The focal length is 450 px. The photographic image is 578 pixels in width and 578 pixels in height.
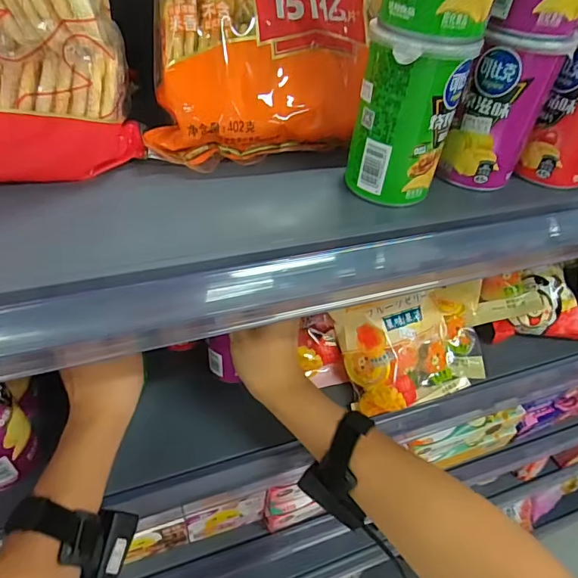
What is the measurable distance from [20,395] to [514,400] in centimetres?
72.5

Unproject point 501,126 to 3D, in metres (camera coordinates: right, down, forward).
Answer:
(0.162, -0.124, 0.346)

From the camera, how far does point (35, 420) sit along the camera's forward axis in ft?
1.579

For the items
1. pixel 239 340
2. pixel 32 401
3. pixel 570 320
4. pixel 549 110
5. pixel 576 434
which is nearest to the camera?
pixel 549 110

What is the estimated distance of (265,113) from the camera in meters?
0.341

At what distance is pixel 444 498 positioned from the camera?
1.176 ft

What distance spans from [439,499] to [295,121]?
1.049ft

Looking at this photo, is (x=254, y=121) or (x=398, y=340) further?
(x=398, y=340)

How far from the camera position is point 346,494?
15.75 inches

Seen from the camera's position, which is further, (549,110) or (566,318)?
(566,318)

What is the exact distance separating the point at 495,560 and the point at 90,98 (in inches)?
16.85

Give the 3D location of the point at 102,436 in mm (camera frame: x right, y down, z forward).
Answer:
(-154, 122, 373)

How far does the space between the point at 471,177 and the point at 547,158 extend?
67 mm

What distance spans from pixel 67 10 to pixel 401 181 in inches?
9.23

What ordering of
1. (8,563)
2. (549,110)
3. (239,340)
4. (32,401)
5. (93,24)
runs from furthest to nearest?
(32,401), (239,340), (549,110), (8,563), (93,24)

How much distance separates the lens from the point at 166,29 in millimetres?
324

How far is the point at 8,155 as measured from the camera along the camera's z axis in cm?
29.8

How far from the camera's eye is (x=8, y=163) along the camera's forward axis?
0.300m

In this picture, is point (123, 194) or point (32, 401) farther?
point (32, 401)

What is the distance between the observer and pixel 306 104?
1.149 ft

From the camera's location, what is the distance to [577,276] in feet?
2.325

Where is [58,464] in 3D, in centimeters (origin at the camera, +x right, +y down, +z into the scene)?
(-18.0, 13.7, 35.4)

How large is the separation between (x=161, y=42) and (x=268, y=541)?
33.41 inches
